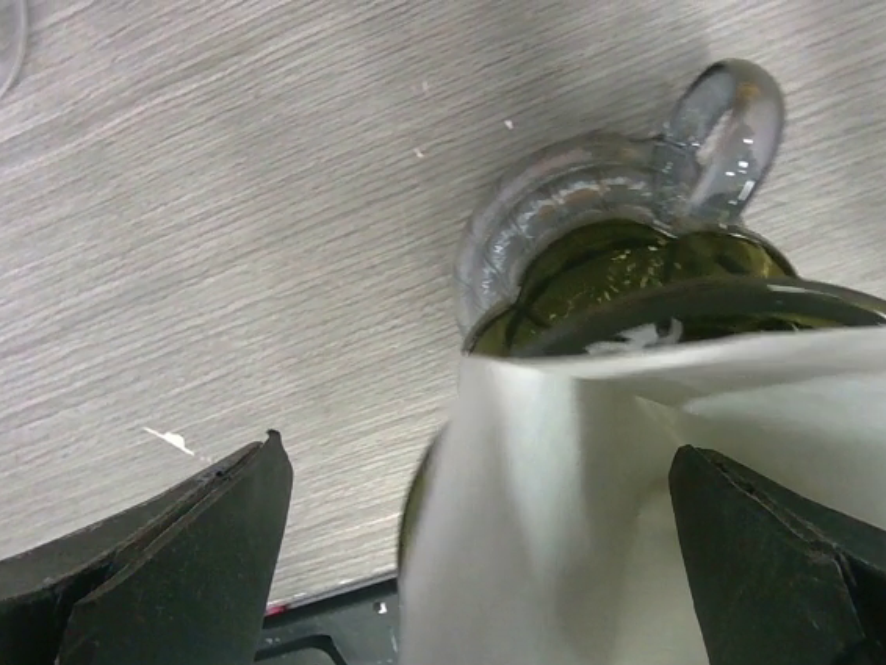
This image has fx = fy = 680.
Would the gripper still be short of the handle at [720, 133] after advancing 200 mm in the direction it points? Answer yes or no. No
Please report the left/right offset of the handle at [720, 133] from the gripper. Right 0.062 m
